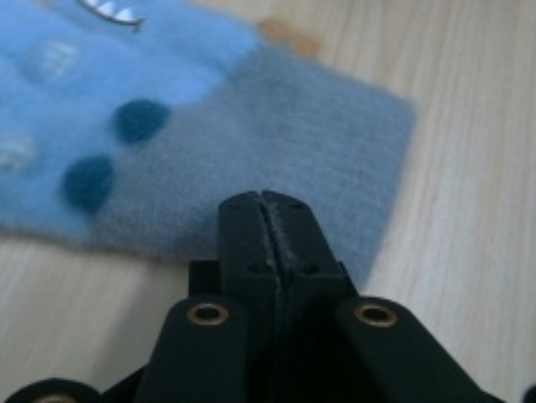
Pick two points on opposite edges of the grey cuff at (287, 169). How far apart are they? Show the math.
Real span ≈ 6.4 cm
Edges: (158, 137), (394, 197)
Apparent span = √((394 - 158)² + (197 - 137)²) = 244 px
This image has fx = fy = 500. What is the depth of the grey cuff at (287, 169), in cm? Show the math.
Depth = focal length · real span / apparent span = 500 · 6.4 / 244 = 13.1 cm
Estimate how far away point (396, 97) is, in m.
0.15
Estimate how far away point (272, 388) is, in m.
0.08
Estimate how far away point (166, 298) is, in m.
0.11
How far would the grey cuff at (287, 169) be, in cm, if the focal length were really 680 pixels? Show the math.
Depth = focal length · real span / apparent span = 680 · 6.4 / 244 = 17.8 cm
